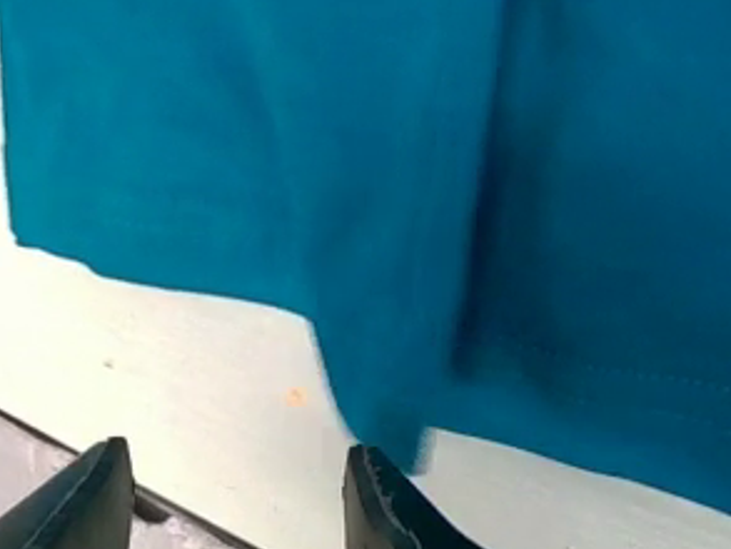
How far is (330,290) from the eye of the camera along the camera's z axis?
0.589ft

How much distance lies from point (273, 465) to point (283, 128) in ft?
0.293

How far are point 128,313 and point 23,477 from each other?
0.085 m

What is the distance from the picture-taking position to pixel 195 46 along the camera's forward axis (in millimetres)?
189

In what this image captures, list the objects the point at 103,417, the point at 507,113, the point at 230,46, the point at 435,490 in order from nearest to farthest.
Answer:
the point at 507,113, the point at 230,46, the point at 435,490, the point at 103,417

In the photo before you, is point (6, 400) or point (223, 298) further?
point (6, 400)

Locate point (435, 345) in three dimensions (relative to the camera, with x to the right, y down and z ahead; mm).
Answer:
(12, 13, 173)

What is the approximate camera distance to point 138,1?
7.56 inches

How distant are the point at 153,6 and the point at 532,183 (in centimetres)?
8.2

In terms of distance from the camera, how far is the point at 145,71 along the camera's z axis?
19.7cm

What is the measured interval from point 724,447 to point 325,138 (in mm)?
84

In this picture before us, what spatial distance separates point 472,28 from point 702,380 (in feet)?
0.219

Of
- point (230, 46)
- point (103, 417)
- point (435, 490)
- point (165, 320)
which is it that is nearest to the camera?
point (230, 46)

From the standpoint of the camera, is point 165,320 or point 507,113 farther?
point 165,320

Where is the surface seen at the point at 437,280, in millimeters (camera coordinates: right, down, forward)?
(12, 1, 169)

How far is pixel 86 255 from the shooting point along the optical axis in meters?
0.221

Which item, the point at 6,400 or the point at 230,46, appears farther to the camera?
the point at 6,400

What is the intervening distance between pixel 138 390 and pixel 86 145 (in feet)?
0.221

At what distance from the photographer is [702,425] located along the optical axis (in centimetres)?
16.2

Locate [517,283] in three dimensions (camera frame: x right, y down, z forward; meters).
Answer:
(0.026, 0.002, 0.171)

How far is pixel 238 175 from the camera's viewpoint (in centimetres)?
19.6

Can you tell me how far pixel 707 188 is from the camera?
0.151 m

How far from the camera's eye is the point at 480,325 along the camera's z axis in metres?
0.177
